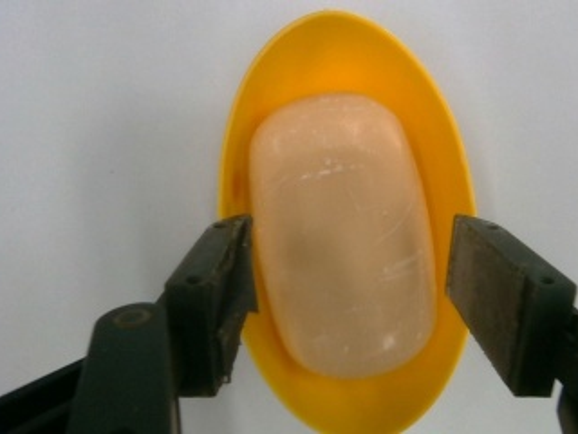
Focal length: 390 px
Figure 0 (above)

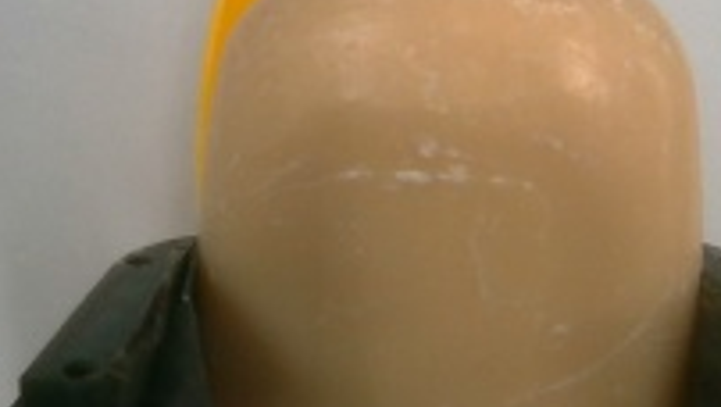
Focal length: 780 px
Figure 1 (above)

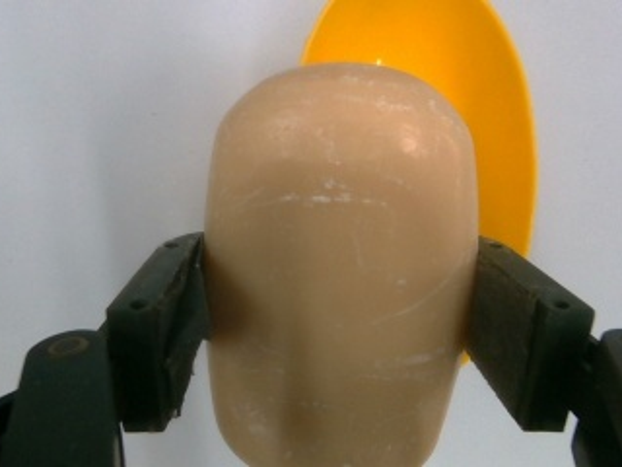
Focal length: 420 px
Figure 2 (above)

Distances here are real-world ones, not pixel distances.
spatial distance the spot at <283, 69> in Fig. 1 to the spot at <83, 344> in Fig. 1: 0.032 metres
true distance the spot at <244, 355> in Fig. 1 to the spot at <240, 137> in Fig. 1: 0.023 metres
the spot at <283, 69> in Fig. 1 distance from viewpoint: 0.075 metres
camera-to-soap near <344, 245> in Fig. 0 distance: 0.137 metres
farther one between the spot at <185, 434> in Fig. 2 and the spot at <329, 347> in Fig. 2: The spot at <185, 434> in Fig. 2
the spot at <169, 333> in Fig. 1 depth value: 0.081 metres
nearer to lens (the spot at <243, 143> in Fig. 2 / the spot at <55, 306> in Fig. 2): The spot at <243, 143> in Fig. 2
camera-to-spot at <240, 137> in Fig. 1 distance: 0.078 metres
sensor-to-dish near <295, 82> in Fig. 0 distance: 0.162 metres
